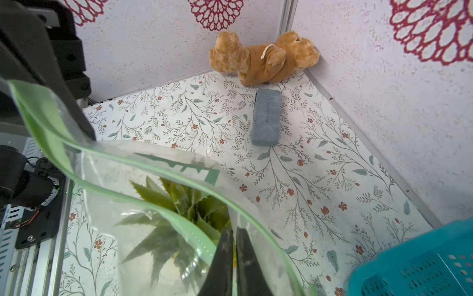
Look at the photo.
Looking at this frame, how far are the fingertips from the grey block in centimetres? About 37.3 cm.
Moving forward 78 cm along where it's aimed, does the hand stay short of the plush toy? No.
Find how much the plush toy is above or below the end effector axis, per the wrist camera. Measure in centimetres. Up 7.3 cm.
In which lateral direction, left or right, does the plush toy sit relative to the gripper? Right.
